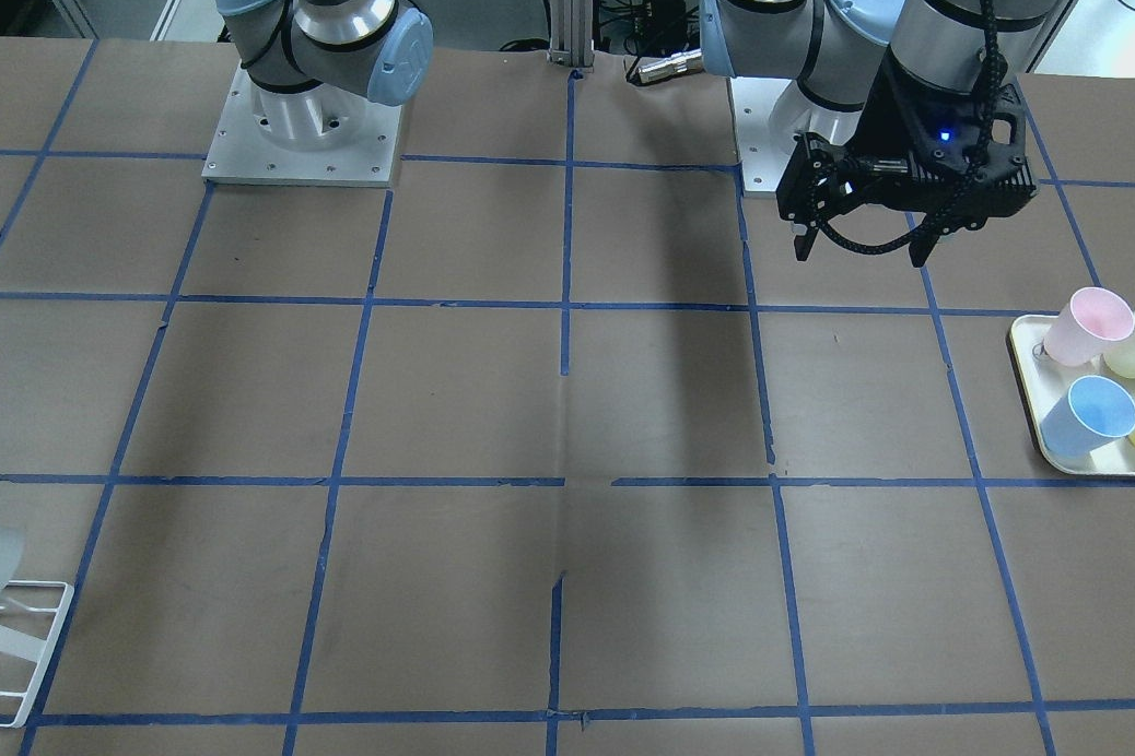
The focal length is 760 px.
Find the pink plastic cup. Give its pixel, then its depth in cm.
(1092, 318), 94.2 cm
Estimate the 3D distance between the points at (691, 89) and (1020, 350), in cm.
60.4
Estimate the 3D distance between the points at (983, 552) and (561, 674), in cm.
47.2
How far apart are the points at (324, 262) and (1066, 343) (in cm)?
93.3
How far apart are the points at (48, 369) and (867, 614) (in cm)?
96.7
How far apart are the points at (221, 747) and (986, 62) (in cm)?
82.0
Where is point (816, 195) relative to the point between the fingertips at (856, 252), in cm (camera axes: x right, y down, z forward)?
-4.2, -3.7, -3.9
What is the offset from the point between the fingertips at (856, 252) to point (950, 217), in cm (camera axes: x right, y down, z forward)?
5.3, -1.8, -4.9
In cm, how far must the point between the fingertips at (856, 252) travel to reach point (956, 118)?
17.0
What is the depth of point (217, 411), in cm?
87.2
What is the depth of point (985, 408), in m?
0.92
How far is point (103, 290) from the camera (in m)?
0.94
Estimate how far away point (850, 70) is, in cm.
97.2
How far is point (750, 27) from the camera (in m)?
0.92
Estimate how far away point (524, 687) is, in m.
0.74
